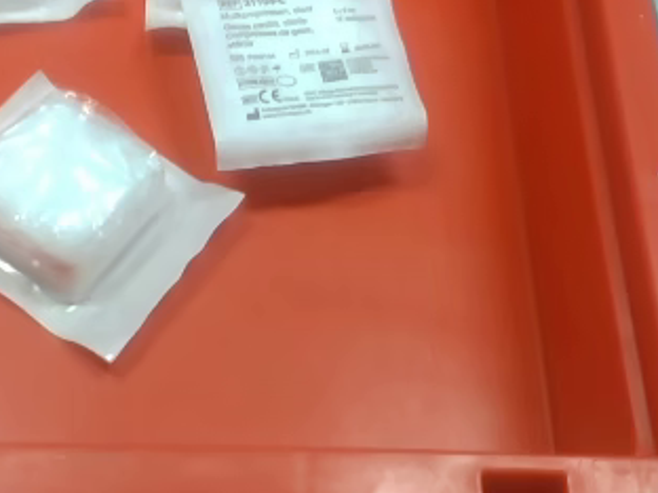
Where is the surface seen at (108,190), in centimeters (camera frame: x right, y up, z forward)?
(-6.7, 1.7, 39.1)

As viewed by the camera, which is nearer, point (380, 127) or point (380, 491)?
point (380, 491)

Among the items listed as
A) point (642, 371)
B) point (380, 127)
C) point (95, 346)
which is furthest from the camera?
point (380, 127)

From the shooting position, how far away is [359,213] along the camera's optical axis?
43.4cm

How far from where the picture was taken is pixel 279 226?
0.43 meters

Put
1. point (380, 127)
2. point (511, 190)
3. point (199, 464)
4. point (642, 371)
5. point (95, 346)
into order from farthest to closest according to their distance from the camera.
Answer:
point (511, 190) → point (380, 127) → point (95, 346) → point (642, 371) → point (199, 464)

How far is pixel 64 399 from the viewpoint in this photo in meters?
0.38

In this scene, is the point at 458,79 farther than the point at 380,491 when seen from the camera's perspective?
Yes

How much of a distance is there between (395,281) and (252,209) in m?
0.05

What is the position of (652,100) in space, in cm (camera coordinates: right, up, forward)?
(9.3, 4.2, 37.6)

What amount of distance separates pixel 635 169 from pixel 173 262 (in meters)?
0.14

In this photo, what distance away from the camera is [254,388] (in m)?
0.40

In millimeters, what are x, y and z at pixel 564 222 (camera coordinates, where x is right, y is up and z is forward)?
(73, 7, 403)

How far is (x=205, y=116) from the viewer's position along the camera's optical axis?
0.44 meters

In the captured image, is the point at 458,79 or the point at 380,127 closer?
the point at 380,127

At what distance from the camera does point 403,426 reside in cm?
39.7

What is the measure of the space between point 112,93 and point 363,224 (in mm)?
98

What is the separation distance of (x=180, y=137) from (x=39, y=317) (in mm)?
83

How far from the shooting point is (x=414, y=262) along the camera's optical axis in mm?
427

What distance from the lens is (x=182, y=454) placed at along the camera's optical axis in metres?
0.30

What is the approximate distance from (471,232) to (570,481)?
14.1cm

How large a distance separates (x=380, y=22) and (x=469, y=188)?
0.06 m

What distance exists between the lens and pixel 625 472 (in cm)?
31.4
